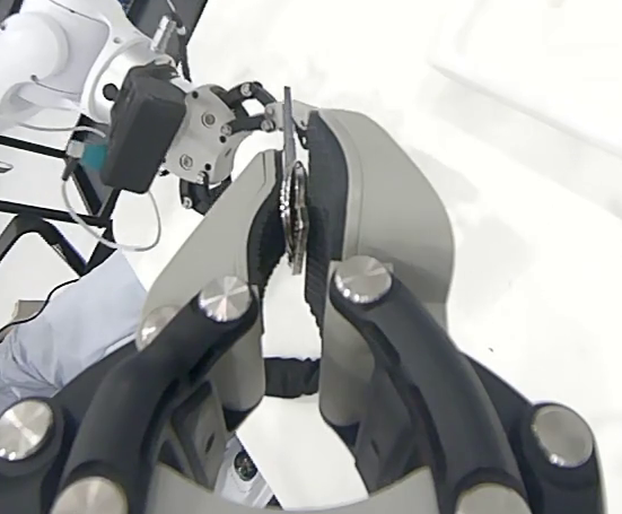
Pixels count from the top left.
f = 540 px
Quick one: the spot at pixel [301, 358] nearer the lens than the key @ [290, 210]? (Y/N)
N.

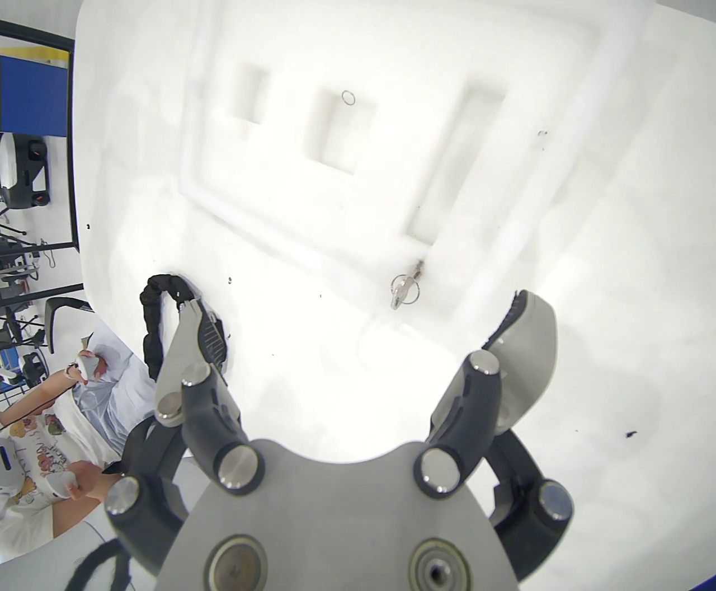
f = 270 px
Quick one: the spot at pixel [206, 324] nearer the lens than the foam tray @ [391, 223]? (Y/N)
Y.

